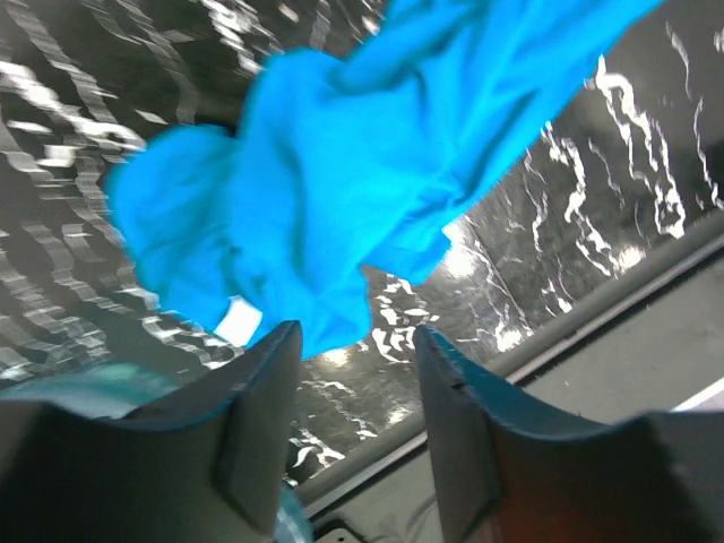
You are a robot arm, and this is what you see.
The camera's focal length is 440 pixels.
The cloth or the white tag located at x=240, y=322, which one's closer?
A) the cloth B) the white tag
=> A
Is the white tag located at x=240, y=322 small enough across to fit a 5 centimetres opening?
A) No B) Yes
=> B
